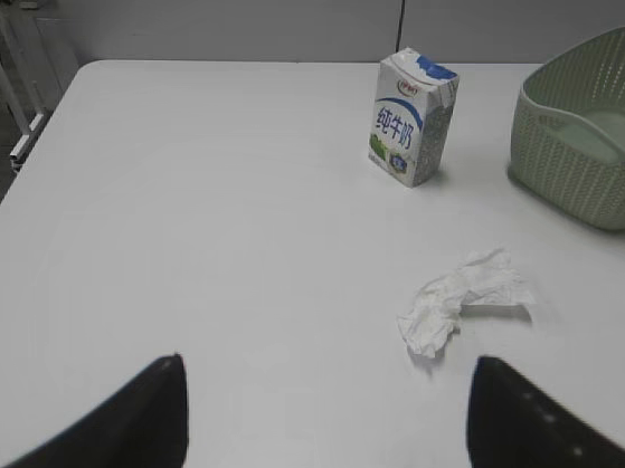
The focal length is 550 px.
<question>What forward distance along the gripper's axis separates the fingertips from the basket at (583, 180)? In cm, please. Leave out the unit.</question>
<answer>35.7</answer>
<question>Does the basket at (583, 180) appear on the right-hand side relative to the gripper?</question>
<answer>yep</answer>
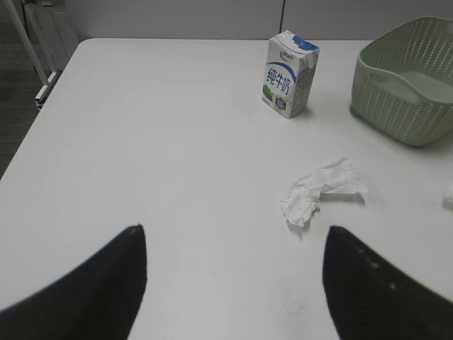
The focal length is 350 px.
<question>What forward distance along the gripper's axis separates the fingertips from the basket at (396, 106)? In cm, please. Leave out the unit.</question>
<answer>35.5</answer>
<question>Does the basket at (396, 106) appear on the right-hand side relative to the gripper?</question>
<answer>yep</answer>
